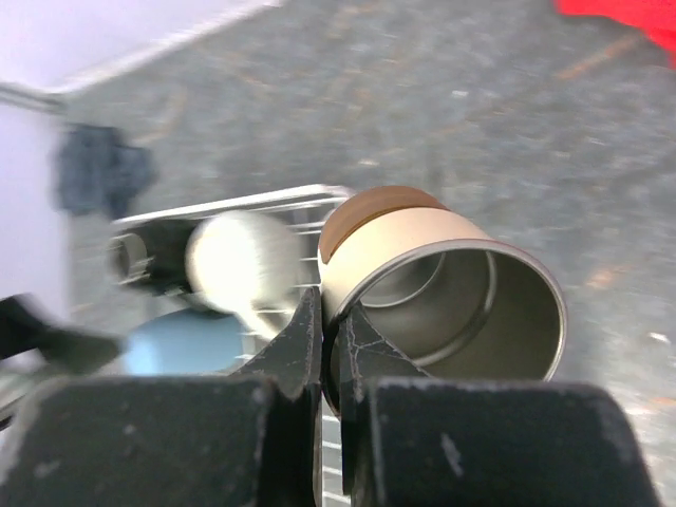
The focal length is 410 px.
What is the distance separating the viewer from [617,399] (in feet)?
1.054

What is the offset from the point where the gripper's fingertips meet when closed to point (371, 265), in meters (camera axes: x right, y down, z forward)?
(0.011, -0.014, -0.034)

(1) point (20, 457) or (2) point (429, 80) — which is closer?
(1) point (20, 457)

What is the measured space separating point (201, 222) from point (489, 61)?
319 millimetres

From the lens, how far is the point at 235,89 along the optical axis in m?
0.524

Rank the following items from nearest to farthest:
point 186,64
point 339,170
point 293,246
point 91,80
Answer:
point 293,246, point 339,170, point 186,64, point 91,80

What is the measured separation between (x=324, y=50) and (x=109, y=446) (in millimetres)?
487

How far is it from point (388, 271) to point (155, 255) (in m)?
0.327

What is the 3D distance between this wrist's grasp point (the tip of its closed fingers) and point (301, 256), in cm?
25.7

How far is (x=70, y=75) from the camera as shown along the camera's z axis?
713 millimetres

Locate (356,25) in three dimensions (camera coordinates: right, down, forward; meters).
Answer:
(0.020, -0.242, 0.433)

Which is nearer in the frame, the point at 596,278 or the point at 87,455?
the point at 87,455

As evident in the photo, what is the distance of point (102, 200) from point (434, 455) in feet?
2.302

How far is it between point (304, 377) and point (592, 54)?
0.374 metres

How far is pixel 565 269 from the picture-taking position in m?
0.338

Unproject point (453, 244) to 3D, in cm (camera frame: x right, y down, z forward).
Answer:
(3.1, -0.3, 11.1)

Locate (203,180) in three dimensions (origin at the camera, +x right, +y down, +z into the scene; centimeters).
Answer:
(-18.2, -10.1, 55.8)

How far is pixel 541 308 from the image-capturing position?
0.455ft

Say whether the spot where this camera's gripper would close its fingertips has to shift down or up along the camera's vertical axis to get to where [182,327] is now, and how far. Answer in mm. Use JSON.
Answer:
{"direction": "down", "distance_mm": 56}

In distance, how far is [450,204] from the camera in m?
0.387

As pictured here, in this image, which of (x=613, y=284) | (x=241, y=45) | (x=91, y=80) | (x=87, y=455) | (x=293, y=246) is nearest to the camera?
(x=87, y=455)

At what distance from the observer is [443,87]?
0.388 metres

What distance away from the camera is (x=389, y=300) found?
0.178m

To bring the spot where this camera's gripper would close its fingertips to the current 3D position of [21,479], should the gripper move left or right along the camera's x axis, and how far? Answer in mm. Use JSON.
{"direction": "left", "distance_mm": 21}

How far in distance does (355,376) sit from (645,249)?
0.331 metres

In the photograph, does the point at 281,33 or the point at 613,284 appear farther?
the point at 281,33

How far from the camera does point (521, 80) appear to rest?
0.353 metres
